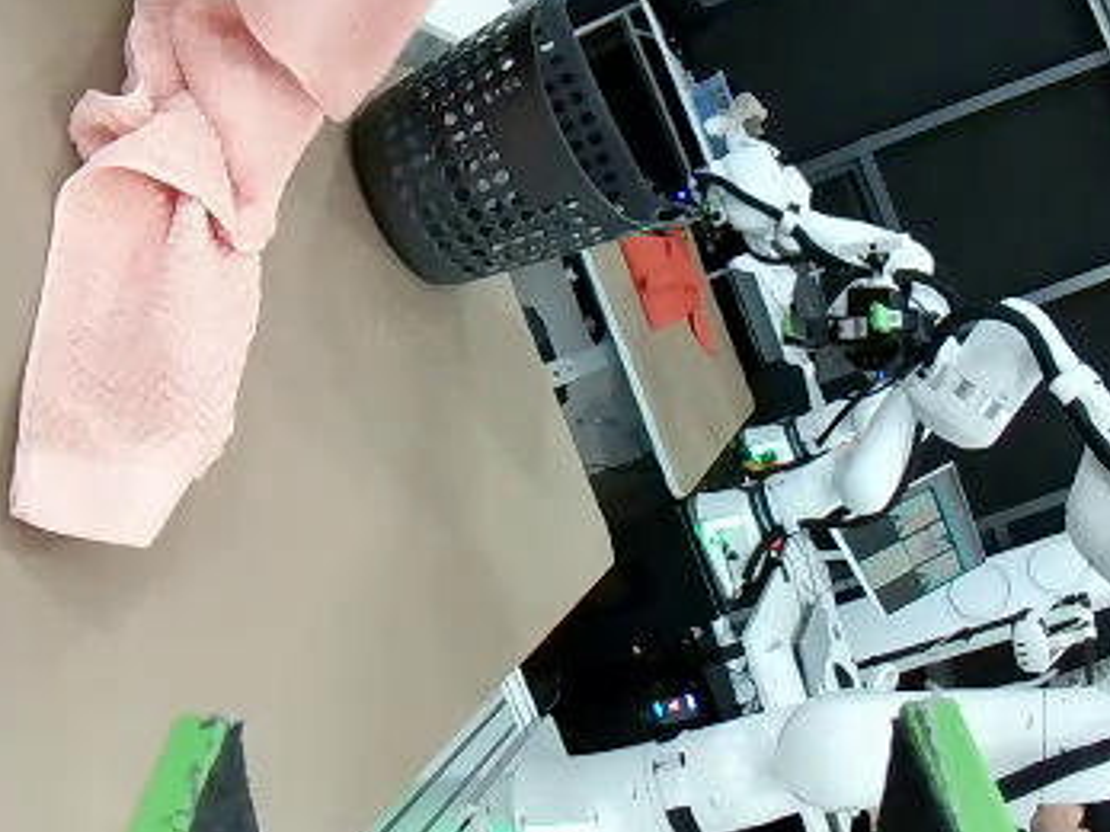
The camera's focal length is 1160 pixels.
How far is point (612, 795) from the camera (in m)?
1.107
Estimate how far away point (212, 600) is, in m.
0.624
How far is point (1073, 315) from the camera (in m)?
4.672
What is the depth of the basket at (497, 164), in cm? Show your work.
Physical span ≈ 20.6 cm
Edge pixels: (441, 59), (557, 258)
Apparent span = √((557 - 441)² + (258 - 59)²) = 230 px
Distance from the camera = focal length · physical span / apparent span = 1160 · 20.6 / 230 = 103.9 cm
